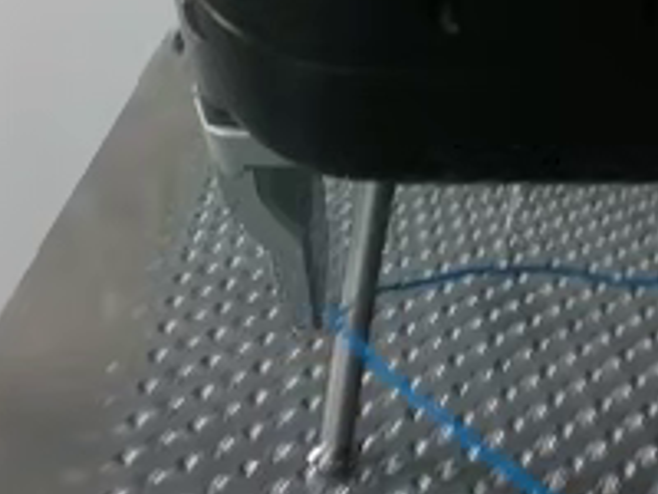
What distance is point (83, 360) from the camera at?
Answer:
roughly 38.8 cm
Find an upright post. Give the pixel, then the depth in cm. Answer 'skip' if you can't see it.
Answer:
(350, 337), 32.1 cm
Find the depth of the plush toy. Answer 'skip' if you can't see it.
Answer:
skip
